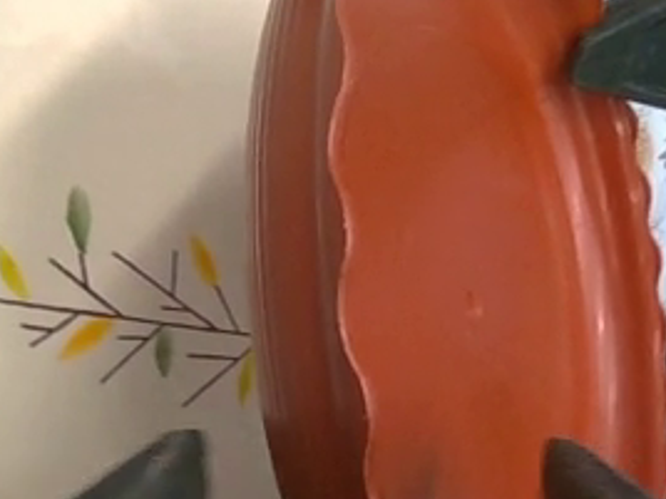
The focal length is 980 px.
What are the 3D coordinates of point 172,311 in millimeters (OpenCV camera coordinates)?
(-38, 15, 236)

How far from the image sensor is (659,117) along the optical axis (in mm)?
443

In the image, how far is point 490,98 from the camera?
212 millimetres

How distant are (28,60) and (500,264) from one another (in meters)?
0.110

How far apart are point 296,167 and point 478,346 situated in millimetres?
79

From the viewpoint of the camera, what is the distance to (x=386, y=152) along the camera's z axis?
0.548ft

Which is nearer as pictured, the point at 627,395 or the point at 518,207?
the point at 518,207

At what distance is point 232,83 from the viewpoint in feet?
0.826

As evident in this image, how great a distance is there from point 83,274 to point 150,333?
2.2cm

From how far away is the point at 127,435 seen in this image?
226 millimetres

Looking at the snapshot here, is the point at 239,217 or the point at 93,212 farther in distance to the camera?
the point at 239,217

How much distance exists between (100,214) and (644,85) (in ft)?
0.426

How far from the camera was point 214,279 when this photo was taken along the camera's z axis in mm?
245

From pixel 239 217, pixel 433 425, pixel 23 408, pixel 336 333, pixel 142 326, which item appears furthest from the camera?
pixel 239 217

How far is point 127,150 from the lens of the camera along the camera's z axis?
23.2 centimetres

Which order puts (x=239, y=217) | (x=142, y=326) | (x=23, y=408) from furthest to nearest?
(x=239, y=217)
(x=142, y=326)
(x=23, y=408)

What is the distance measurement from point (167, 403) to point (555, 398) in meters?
0.091

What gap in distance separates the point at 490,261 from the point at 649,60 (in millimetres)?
68

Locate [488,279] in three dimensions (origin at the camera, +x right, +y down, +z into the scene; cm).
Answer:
(3.1, 0.6, 19.7)

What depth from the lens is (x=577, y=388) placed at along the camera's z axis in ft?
0.756

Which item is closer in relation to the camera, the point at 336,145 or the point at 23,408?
the point at 336,145

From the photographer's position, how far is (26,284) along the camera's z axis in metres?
0.213

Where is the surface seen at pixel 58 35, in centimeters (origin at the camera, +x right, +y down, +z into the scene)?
(-6.0, -4.7, 22.2)
